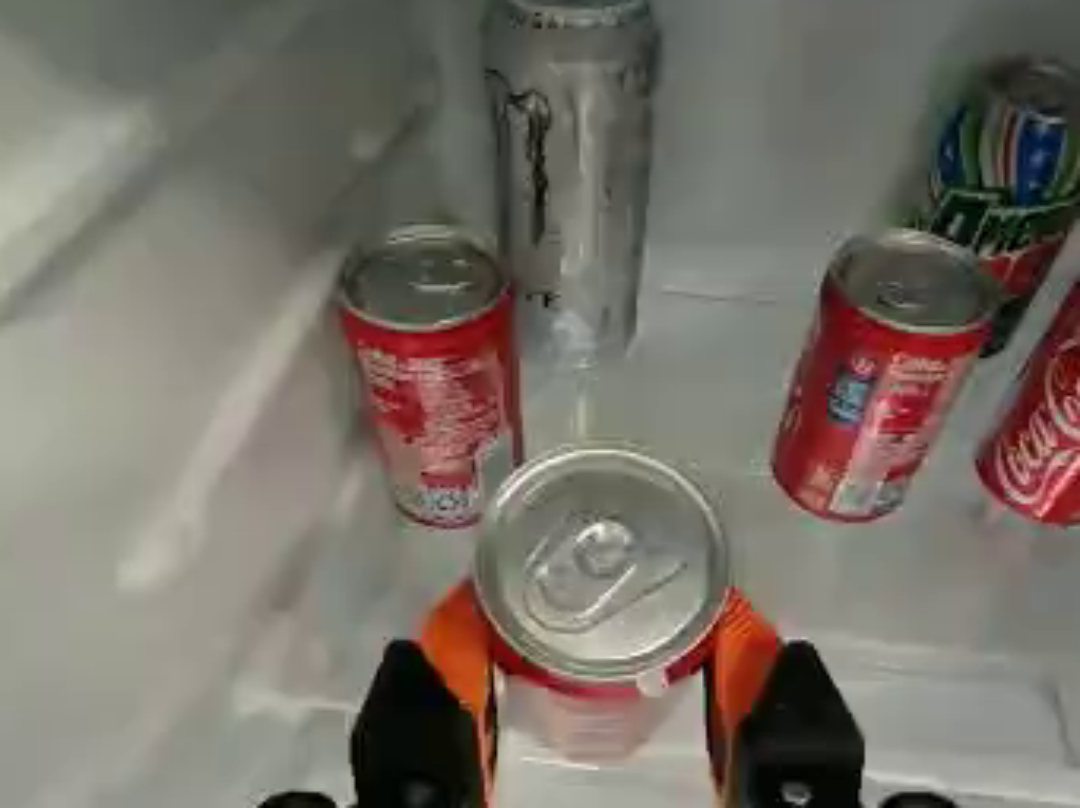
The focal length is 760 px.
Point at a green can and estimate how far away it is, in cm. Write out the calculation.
Position in the image: (1027, 156)
Edges: (933, 148), (1071, 226)
Size in pixels = sqrt((1071 - 933)**2 + (226 - 148)**2) = 159 px
True size ~ 6.6 cm
Depth = focal length * true size / size in pixels = 760 * 6.6 / 159 = 31.5 cm
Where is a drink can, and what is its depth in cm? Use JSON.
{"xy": [600, 565], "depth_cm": 14.5}
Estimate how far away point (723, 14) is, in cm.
33.4
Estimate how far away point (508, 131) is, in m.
0.278
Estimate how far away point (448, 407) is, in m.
0.248
